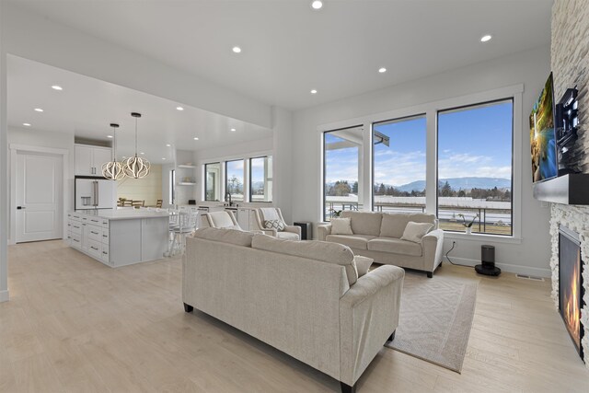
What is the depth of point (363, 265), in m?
2.004
